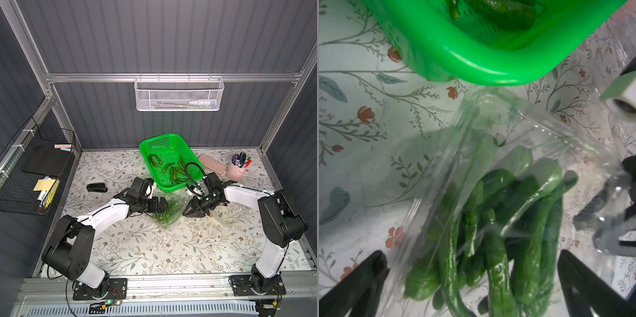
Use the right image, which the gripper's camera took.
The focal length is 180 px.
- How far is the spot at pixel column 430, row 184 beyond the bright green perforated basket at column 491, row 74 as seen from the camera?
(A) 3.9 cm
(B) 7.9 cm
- (B) 7.9 cm
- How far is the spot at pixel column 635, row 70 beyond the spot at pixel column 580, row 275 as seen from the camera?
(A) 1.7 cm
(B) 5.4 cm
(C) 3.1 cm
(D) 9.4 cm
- (B) 5.4 cm
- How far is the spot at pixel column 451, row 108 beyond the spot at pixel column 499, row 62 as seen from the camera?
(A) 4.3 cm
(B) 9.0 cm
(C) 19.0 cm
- (B) 9.0 cm
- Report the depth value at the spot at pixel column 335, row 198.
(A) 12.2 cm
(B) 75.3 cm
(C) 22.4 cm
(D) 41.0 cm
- (A) 12.2 cm
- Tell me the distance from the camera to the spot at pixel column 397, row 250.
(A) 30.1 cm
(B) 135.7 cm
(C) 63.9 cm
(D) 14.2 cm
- (D) 14.2 cm
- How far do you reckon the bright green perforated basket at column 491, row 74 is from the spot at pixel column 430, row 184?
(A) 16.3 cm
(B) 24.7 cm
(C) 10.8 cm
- (C) 10.8 cm
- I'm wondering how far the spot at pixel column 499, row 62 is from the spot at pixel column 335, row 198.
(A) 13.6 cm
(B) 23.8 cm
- (A) 13.6 cm
